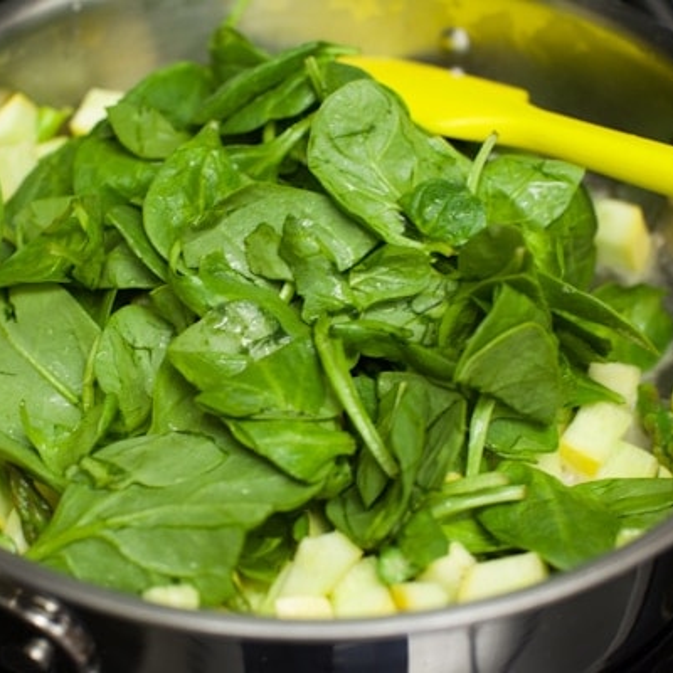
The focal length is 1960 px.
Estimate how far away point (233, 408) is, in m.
0.515
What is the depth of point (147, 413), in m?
0.552
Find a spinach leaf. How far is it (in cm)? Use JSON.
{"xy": [165, 515], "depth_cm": 50.8}
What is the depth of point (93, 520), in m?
0.509
